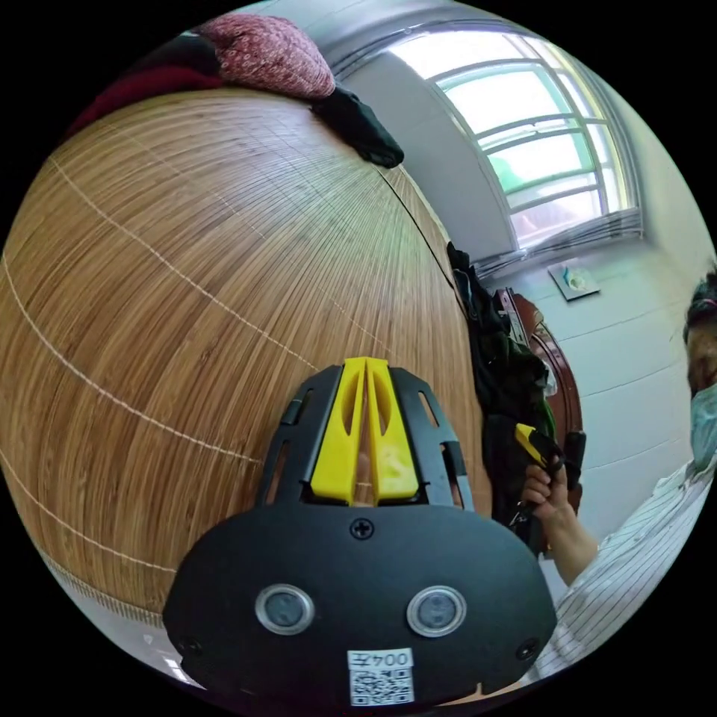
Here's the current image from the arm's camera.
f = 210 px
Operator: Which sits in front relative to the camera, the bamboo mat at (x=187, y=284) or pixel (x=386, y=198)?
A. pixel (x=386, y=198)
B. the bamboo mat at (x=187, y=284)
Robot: B. the bamboo mat at (x=187, y=284)
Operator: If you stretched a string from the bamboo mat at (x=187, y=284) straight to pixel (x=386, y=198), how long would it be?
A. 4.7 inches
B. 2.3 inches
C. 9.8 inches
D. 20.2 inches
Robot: D. 20.2 inches
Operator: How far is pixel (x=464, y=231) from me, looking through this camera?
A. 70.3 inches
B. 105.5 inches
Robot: A. 70.3 inches
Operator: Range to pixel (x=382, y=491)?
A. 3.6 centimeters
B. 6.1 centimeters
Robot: B. 6.1 centimeters
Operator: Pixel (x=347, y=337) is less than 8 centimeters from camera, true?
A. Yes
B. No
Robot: B. No
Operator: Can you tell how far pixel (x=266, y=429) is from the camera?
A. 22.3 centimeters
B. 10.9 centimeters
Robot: B. 10.9 centimeters
